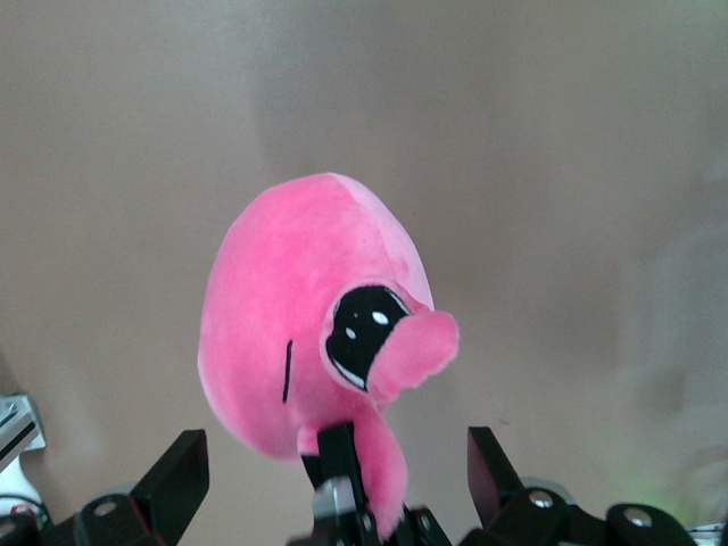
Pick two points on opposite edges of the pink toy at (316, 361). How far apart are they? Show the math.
True size ≈ 11.9 cm
Endpoints: (283, 457), (374, 195)
Size in pixels = √((374 − 283)² + (457 − 195)²) = 277 px
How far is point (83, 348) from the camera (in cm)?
56.6
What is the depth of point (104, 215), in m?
0.520
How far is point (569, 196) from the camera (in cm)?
56.7
